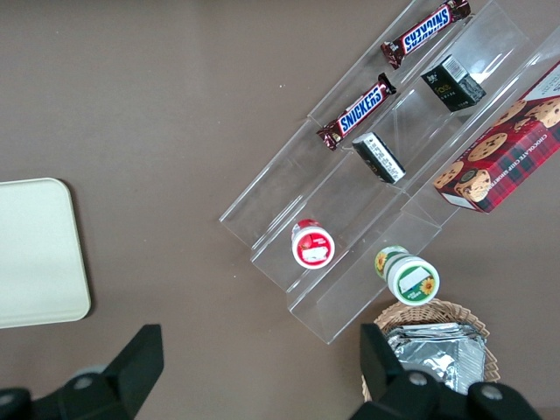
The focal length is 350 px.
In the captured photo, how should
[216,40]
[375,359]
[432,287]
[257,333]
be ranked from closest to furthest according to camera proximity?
[375,359] < [432,287] < [216,40] < [257,333]

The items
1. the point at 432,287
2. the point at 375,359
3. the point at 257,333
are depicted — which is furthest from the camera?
the point at 257,333

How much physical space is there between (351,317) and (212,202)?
291 mm

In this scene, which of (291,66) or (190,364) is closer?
(291,66)

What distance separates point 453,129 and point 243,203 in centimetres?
36.0

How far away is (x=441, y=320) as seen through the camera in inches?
23.66

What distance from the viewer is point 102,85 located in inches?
21.96

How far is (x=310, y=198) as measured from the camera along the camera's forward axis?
593 mm

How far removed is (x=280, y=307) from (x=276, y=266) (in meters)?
0.09

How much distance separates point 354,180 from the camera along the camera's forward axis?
59.3cm

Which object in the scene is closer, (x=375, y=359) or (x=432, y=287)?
(x=375, y=359)

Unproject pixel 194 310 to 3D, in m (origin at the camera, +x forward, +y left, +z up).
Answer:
(0.620, 0.162, -0.183)

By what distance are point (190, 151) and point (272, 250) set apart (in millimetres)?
215

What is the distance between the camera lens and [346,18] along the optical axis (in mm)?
558

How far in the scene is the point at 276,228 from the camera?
0.59 meters

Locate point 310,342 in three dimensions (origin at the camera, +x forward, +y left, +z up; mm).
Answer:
(636, -45, -247)

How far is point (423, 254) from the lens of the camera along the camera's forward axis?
0.61m

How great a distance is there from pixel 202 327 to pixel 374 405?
588mm

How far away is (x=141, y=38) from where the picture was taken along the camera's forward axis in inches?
21.60

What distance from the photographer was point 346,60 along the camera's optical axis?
567 mm

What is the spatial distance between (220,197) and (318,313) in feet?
0.82

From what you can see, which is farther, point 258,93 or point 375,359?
point 258,93

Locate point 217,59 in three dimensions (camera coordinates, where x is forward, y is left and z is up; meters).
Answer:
(0.557, 0.109, 0.238)
